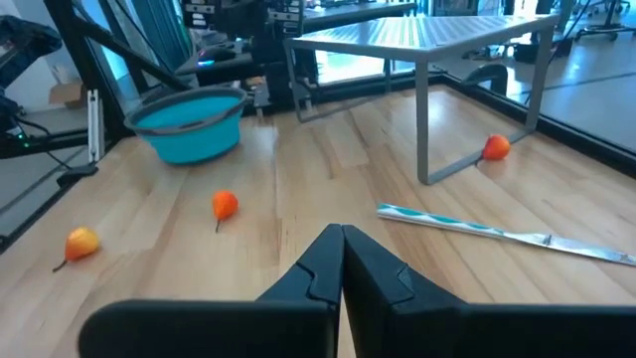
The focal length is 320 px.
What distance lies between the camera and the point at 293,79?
0.611m

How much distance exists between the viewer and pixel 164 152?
20.02 inches

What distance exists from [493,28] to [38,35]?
0.776m

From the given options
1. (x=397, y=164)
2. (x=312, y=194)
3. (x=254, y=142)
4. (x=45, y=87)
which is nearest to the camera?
(x=312, y=194)

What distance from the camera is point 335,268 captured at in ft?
0.237

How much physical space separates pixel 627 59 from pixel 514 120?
170.53 inches

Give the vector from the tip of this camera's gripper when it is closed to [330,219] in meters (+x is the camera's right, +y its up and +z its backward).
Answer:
(0.007, -0.024, -0.247)

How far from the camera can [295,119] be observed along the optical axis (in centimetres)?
65.2

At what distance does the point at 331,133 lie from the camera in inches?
22.28

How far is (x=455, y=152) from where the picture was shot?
447 millimetres

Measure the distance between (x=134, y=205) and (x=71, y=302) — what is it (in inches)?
6.48

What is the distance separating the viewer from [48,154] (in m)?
0.682

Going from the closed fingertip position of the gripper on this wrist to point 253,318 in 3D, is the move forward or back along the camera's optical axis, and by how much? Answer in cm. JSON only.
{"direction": "back", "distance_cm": 7.5}

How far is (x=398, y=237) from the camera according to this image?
1.036ft

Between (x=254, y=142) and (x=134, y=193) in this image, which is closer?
(x=134, y=193)

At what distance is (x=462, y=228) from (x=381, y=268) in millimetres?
268

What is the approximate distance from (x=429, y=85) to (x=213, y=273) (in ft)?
2.061

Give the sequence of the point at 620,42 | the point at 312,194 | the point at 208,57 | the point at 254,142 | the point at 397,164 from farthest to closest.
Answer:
the point at 620,42 > the point at 208,57 > the point at 254,142 > the point at 397,164 > the point at 312,194

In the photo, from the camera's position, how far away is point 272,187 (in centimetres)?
43.3

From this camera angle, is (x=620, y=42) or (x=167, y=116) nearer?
(x=167, y=116)

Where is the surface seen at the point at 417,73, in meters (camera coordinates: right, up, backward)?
(0.105, 0.110, -0.328)

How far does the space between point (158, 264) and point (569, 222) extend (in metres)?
0.407

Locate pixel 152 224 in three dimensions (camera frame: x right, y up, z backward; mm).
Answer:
(-200, -53, -396)

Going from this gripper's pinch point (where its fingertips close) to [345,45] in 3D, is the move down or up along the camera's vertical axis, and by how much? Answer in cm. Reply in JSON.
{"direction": "up", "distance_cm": 19.3}

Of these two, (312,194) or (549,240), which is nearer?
(549,240)

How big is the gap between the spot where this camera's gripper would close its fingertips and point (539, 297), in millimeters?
216

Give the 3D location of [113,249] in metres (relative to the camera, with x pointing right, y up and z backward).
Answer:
(-0.228, -0.077, -0.363)
